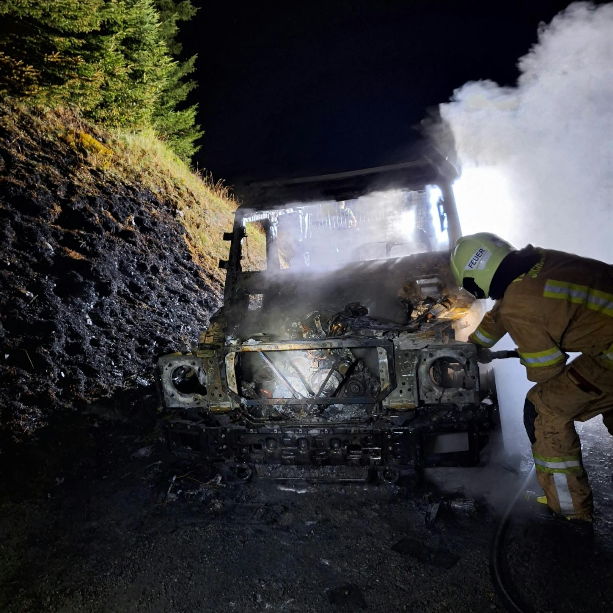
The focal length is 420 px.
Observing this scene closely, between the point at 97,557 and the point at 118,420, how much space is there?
214 centimetres

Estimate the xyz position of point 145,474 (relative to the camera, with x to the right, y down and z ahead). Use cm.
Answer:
(-136, 142, 354)

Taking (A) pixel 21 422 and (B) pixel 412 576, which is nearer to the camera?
(B) pixel 412 576

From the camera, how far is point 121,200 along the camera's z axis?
791cm

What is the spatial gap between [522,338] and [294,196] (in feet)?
9.34

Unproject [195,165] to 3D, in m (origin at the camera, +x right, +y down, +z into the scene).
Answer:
(-3.41, -4.34, 12.88)

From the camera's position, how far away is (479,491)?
9.81 feet

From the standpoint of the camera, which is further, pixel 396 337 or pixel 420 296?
pixel 420 296

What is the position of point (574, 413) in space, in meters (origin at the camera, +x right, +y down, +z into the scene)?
(1.62, 0.65, 2.54)

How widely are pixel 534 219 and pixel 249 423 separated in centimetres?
1156

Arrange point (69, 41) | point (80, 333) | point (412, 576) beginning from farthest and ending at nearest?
1. point (69, 41)
2. point (80, 333)
3. point (412, 576)

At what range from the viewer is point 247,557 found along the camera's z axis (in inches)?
96.4

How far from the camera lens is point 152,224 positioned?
8258 mm

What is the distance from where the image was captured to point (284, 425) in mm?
3061

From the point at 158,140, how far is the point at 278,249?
7577mm

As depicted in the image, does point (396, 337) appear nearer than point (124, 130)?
Yes

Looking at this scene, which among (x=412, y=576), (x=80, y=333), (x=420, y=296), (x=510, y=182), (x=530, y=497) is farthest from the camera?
(x=510, y=182)

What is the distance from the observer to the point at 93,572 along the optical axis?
7.79 feet

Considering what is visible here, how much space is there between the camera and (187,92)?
1262 centimetres

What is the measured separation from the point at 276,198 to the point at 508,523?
356 cm

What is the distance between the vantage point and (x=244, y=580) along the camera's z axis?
7.38 feet

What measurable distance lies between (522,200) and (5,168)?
12.0 meters

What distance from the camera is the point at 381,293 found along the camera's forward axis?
13.0ft
